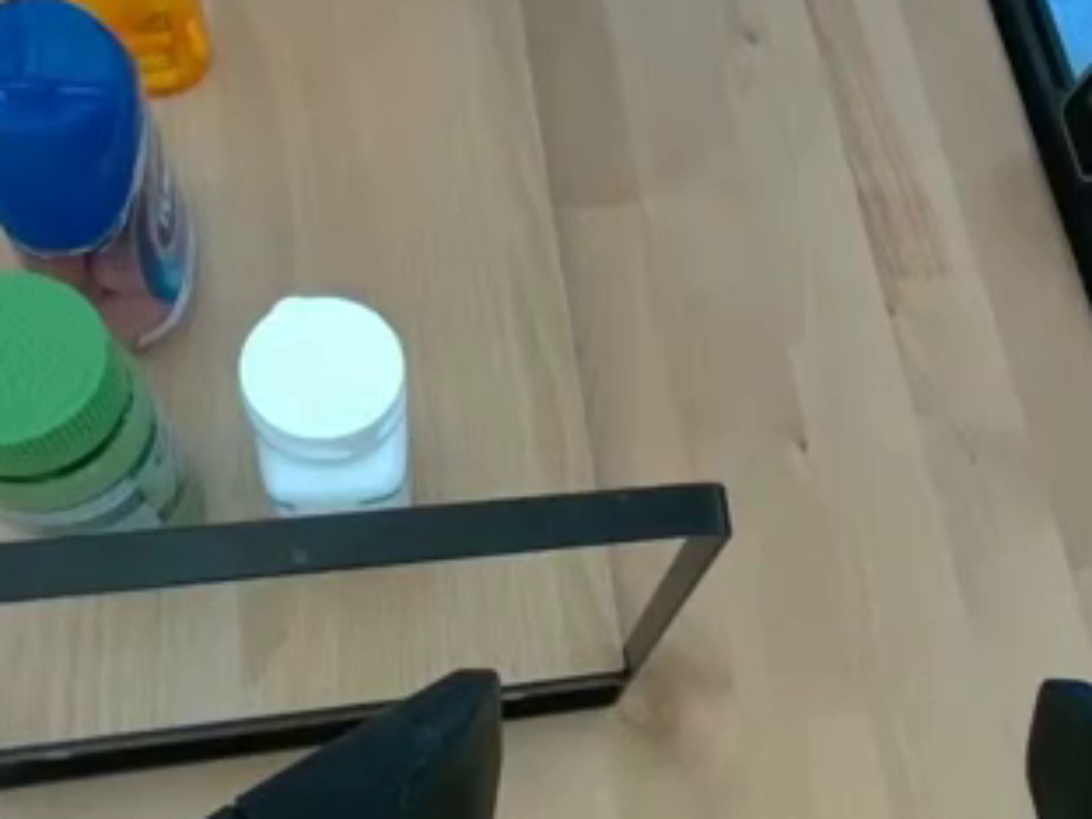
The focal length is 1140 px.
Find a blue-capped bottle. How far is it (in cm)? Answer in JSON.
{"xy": [64, 138], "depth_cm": 27.9}
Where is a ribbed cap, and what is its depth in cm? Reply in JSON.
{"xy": [15, 383], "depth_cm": 24.9}
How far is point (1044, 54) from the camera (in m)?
0.54
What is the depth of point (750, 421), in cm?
44.1
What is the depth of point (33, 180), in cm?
28.2
